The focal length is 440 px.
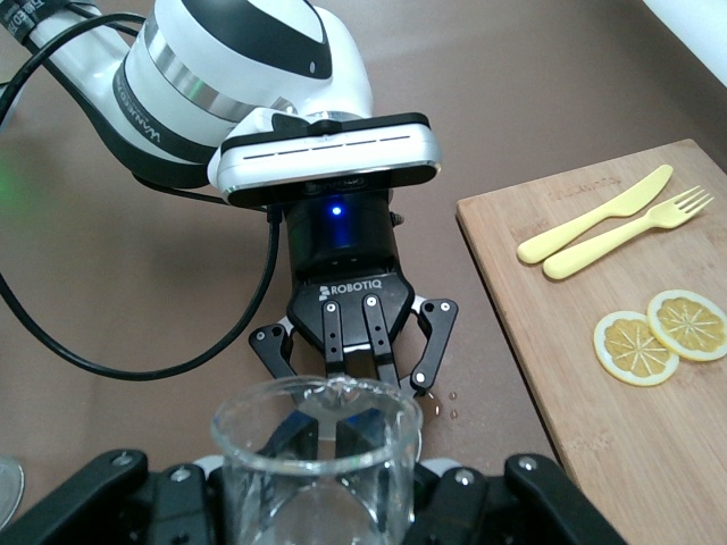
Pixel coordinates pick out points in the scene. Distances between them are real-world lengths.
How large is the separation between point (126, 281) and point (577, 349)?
44.2 centimetres

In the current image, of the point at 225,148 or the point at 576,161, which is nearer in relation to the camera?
the point at 225,148

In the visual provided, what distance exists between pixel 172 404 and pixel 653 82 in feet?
1.990

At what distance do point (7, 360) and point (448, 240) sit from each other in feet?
1.502

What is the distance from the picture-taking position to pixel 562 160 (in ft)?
1.489

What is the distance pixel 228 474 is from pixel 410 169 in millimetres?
180

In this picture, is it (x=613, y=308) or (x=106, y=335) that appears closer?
(x=613, y=308)

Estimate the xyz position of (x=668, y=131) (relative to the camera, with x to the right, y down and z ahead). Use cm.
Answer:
(31.3, -14.9, 45.1)

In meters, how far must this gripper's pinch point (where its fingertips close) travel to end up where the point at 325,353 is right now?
0.091

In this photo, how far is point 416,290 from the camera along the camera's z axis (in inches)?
15.98

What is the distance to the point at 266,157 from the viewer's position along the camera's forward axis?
23.5 cm

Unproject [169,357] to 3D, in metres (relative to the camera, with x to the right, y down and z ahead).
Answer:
(-0.185, 0.078, 0.412)

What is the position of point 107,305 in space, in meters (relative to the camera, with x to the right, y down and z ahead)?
(-0.270, 0.033, 0.455)

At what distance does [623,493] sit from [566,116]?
382mm

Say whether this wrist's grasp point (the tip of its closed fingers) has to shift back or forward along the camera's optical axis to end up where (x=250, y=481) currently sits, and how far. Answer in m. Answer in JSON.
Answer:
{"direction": "back", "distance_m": 0.061}

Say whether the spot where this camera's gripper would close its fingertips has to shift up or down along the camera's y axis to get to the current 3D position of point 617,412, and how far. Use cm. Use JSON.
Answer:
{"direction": "down", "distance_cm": 3.8}

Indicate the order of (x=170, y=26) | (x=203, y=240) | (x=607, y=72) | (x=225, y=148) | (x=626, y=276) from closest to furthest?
(x=225, y=148) < (x=170, y=26) < (x=626, y=276) < (x=203, y=240) < (x=607, y=72)

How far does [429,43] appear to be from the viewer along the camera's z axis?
0.597 m

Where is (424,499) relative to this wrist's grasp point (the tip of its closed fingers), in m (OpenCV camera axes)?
(0.025, -0.003, -0.052)

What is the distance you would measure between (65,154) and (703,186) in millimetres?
755

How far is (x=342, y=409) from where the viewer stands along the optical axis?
148 millimetres

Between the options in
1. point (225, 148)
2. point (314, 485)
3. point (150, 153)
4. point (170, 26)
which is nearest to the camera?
point (314, 485)

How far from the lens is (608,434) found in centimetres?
30.2

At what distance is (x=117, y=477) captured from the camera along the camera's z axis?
96 millimetres

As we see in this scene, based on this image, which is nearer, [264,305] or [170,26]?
[170,26]

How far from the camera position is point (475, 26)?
1.969 feet

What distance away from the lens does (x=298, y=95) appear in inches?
12.03
